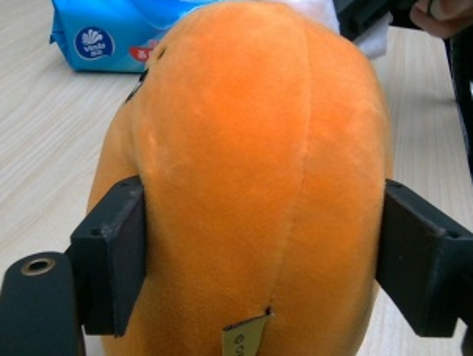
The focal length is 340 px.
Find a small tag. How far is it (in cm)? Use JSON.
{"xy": [243, 334], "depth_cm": 7.2}
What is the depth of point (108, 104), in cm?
28.7
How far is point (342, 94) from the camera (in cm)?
7.3
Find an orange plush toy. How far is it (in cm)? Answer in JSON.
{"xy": [249, 130], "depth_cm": 7.0}
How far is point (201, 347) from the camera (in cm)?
7.7
